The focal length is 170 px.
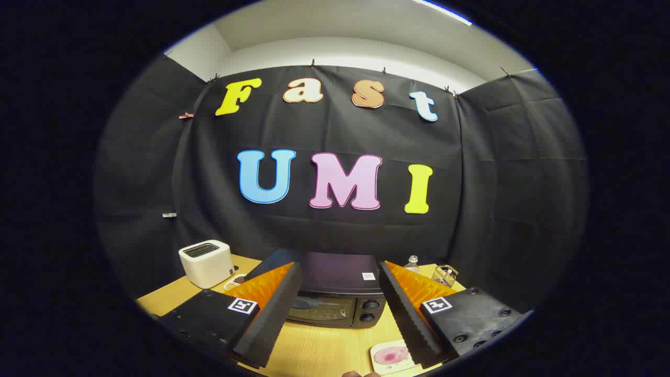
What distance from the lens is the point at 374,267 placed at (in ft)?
1.428

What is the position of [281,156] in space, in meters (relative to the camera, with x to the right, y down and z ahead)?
(-0.308, -0.235, 0.851)

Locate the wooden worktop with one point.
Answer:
(319, 347)

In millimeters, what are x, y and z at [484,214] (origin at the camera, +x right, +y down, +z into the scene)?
(958, 143, 824)

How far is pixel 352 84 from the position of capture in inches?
35.23

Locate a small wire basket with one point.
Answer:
[445,275]

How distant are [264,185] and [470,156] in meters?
1.367

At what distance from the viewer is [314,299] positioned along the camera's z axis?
0.304 metres

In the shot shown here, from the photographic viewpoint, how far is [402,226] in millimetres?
926

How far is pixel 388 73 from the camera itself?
0.927m

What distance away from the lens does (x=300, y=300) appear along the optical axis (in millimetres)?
303

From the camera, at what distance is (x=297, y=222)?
0.863 m

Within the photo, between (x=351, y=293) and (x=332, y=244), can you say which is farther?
(x=332, y=244)

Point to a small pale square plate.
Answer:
[390,357]

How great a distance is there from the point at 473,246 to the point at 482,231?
0.424 ft

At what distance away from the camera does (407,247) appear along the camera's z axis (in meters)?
0.931

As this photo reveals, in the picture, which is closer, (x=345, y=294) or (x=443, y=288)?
(x=443, y=288)

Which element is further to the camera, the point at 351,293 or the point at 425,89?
the point at 425,89

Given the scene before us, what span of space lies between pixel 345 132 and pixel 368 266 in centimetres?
77.7

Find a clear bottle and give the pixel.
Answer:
(413,263)

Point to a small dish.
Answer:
[234, 283]

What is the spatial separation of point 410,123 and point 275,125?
32.41 inches

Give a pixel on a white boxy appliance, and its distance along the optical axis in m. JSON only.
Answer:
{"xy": [207, 262], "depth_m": 0.411}
